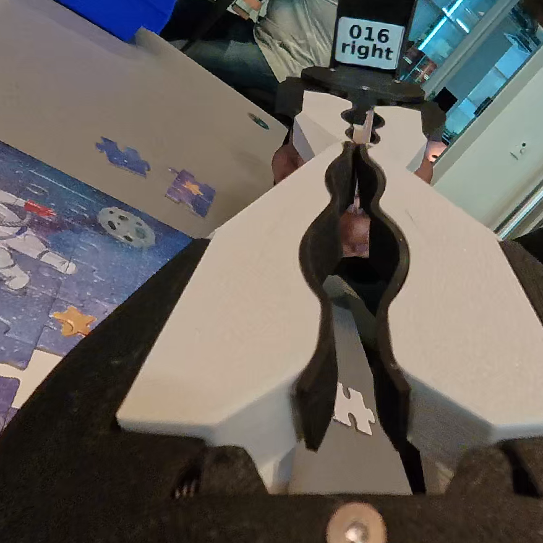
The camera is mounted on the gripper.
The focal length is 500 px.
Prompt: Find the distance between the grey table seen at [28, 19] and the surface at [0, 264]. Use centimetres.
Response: 30.1 cm

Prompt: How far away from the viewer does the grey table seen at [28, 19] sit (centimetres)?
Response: 42.7 cm

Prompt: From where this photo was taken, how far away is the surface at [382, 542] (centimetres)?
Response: 5.5 cm

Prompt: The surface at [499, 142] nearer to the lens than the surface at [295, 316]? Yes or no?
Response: no

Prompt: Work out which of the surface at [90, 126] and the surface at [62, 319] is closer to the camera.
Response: the surface at [62, 319]

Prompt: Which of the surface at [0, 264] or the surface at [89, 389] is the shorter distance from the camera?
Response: the surface at [89, 389]

